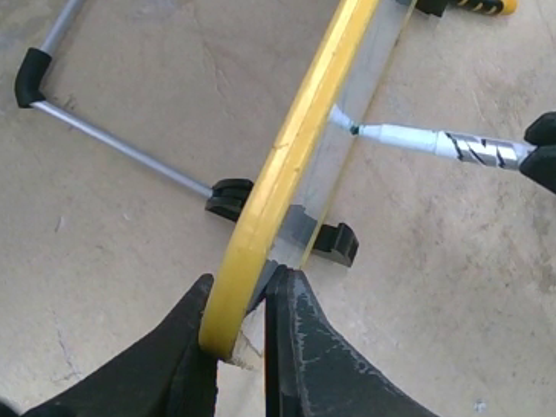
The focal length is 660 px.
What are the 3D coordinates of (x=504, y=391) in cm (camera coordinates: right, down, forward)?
(11.9, 9.6, 34.7)

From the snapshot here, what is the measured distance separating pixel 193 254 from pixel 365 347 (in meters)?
0.097

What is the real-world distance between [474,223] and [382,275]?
0.062m

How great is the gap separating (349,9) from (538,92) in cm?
31.4

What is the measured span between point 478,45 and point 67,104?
8.92 inches

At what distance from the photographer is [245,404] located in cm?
30.6

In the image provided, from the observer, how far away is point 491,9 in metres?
0.362

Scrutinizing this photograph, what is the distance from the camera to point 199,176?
31.1 cm

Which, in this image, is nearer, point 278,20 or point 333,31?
point 333,31

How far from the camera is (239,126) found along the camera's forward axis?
320mm

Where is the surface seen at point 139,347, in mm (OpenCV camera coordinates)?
(-21, 21, 102)

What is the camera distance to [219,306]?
0.104 metres

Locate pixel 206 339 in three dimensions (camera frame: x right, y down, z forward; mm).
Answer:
(-12, 22, 111)

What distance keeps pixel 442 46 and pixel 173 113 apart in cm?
15.6

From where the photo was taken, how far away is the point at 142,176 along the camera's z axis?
304 millimetres

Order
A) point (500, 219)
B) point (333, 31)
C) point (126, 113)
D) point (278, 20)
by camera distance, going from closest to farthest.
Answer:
point (333, 31) → point (126, 113) → point (278, 20) → point (500, 219)

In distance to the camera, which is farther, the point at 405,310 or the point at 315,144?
the point at 405,310

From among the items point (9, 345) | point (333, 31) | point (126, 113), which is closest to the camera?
point (333, 31)

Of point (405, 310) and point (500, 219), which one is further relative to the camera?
point (500, 219)

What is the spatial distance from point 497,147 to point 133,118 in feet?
0.540

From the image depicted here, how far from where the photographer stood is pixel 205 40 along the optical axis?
32.0 centimetres

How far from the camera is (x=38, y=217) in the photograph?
0.946 ft

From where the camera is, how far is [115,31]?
0.307 metres
